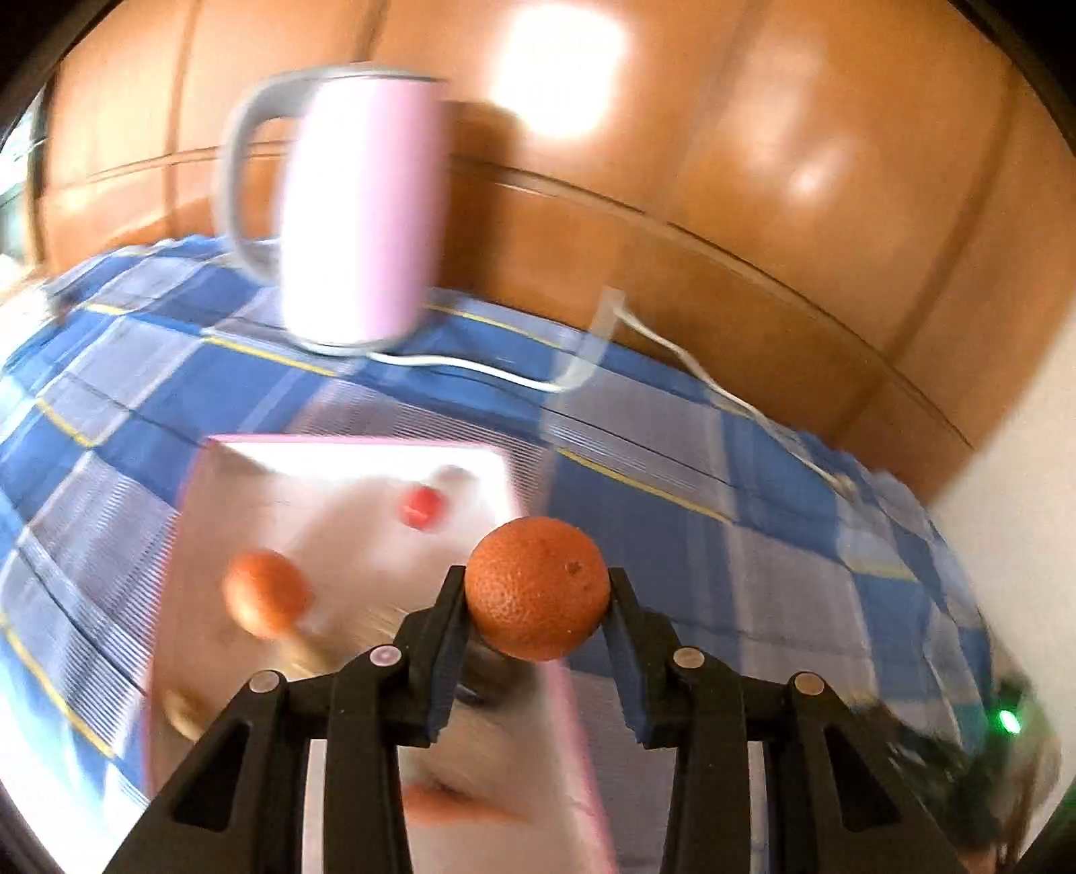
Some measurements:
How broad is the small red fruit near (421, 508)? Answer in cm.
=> 2.7 centimetres
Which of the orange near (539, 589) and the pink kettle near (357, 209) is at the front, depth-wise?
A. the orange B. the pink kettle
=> A. the orange
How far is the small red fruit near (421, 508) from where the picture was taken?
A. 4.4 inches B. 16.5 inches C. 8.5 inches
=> C. 8.5 inches
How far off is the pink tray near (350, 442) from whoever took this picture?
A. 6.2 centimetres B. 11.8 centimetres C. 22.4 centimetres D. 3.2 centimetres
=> C. 22.4 centimetres
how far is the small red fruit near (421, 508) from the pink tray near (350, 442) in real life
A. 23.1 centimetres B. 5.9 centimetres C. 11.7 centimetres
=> B. 5.9 centimetres
